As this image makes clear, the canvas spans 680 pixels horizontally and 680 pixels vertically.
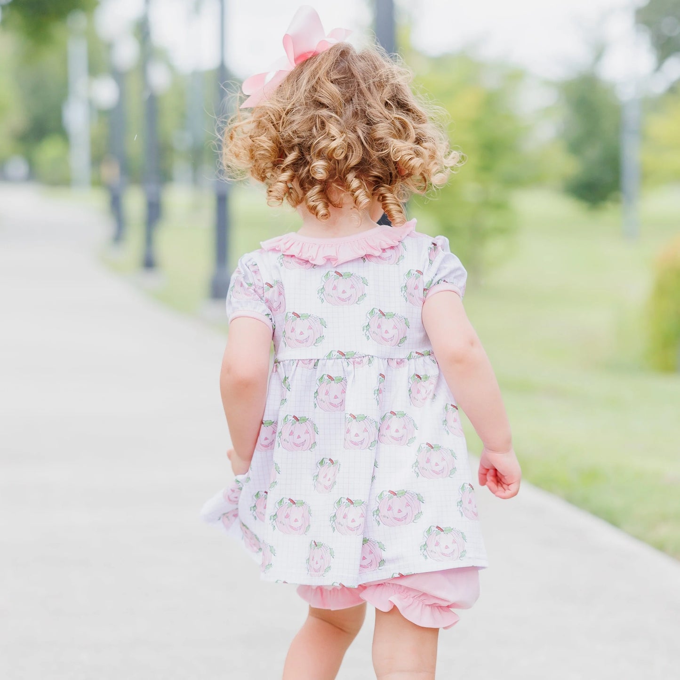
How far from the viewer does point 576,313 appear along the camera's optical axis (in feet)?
59.4

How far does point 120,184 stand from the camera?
23375 mm

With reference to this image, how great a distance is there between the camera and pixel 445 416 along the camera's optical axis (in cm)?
221

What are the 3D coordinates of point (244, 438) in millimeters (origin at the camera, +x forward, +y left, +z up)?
(2260, 207, -214)

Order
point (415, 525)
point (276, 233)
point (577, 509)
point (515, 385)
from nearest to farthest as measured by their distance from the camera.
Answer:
point (415, 525) < point (577, 509) < point (515, 385) < point (276, 233)

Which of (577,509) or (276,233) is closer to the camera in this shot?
(577,509)

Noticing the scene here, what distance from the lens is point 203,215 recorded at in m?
45.4

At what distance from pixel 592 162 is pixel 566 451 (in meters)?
45.1

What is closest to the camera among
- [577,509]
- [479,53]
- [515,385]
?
[577,509]

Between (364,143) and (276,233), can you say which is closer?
(364,143)

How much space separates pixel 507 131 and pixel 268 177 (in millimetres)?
17497

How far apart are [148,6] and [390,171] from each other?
14107 millimetres

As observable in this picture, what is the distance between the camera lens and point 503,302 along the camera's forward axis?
19.2 metres

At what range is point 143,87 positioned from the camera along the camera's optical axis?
1734cm

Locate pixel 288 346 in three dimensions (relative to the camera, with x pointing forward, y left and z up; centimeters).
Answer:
(223, 11, -1)

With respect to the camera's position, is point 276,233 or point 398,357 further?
point 276,233

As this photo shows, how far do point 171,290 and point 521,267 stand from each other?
43.7 ft

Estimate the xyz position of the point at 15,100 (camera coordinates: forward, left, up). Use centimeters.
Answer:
(6625, 2066, 1529)

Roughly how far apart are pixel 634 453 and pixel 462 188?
545 inches

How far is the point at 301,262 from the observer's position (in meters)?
2.25

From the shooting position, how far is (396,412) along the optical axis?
2178 millimetres

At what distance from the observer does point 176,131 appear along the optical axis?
60.8 metres

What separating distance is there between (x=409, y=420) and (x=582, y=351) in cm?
1209
